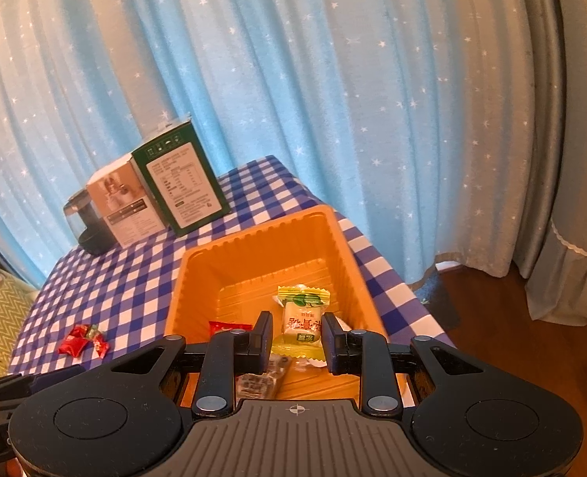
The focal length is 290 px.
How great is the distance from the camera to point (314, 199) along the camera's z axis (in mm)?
527

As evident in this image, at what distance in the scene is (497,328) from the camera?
0.927 metres

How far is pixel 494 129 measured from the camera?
0.770 m

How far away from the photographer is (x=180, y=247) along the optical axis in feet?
1.753

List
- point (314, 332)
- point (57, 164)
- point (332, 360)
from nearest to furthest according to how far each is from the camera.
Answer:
1. point (332, 360)
2. point (314, 332)
3. point (57, 164)

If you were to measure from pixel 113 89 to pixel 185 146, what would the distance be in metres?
0.542

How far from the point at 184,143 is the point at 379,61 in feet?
1.802

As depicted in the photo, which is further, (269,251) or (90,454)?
(269,251)

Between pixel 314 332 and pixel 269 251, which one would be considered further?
pixel 269 251

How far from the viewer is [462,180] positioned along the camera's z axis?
3.124 ft

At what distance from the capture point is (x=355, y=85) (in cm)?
71.4

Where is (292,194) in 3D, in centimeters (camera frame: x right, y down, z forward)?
(-0.2, -8.4, 56.2)

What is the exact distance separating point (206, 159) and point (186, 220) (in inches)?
5.09

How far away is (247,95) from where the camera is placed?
711 millimetres

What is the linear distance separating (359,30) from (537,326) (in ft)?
4.061

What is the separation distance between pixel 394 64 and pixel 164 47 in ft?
2.102

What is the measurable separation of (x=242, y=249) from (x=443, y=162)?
2.691 ft

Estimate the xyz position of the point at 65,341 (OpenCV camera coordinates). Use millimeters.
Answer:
(-401, 175, 375)

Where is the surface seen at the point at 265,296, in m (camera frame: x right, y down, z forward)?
(-0.036, 0.075, 0.374)

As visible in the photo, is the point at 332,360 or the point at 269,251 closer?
the point at 332,360

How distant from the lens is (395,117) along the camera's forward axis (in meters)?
0.749

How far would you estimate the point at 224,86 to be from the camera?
27.04 inches

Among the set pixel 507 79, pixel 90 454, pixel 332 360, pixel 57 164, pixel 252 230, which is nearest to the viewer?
pixel 90 454
